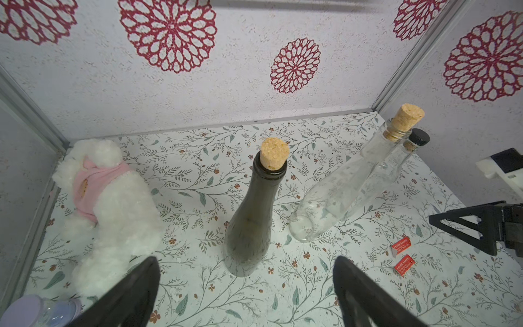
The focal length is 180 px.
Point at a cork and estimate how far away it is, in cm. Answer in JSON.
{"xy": [274, 149], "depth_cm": 13.9}
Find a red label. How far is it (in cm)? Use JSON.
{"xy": [407, 261], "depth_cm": 42.9}
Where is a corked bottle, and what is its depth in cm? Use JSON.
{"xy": [324, 206], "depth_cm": 32.5}
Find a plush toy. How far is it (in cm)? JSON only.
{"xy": [109, 192], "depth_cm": 35.4}
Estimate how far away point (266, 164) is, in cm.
14.3
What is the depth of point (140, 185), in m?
0.37
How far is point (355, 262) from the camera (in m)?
0.42
